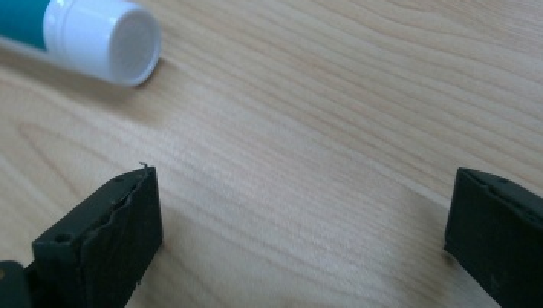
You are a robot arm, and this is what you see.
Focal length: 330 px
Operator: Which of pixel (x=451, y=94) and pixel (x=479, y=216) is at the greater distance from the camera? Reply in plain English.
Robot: Of pixel (x=451, y=94) and pixel (x=479, y=216), the camera is farther from pixel (x=451, y=94).
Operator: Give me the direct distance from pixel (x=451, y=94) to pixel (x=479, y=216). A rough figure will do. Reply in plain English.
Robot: Taking depth into account, pixel (x=451, y=94) and pixel (x=479, y=216) are 6cm apart.
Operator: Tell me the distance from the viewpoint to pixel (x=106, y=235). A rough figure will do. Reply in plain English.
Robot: By my estimate, pixel (x=106, y=235) is 6cm from the camera.
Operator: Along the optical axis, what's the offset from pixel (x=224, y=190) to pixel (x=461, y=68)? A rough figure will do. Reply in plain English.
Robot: Pixel (x=461, y=68) is more remote from the camera than pixel (x=224, y=190) by 2cm.
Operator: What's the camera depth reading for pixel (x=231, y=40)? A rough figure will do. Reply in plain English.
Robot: The z-distance from the camera to pixel (x=231, y=40) is 13cm.
